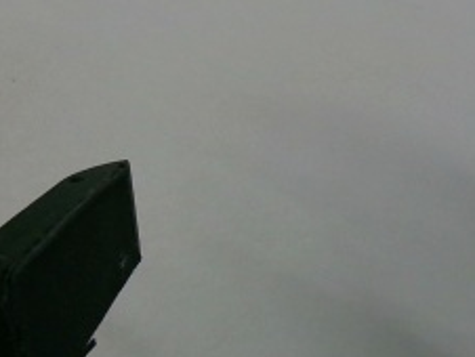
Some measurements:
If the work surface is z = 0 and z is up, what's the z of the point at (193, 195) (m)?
approx. 0.000 m
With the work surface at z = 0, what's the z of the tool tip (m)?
approx. 0.046 m
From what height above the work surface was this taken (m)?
approx. 0.136 m
